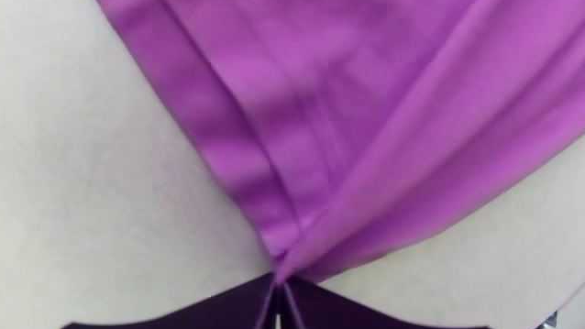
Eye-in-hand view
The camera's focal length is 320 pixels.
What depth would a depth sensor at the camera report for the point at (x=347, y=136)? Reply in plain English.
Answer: Judging by eye, the point at (x=347, y=136) is 10.7 centimeters from the camera.
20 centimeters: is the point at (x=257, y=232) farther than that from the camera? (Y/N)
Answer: N
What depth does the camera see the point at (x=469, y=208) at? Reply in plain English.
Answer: Seen from the camera, the point at (x=469, y=208) lies at a depth of 12.8 centimeters.
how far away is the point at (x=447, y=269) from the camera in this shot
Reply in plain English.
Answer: From the lens, the point at (x=447, y=269) is about 14.0 centimeters away.
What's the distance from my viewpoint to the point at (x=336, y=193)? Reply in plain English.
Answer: The photo places the point at (x=336, y=193) at a depth of 11.2 centimeters.
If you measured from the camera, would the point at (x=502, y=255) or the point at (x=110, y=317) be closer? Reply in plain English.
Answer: Of the point at (x=502, y=255) and the point at (x=110, y=317), the camera is closer to the point at (x=110, y=317).
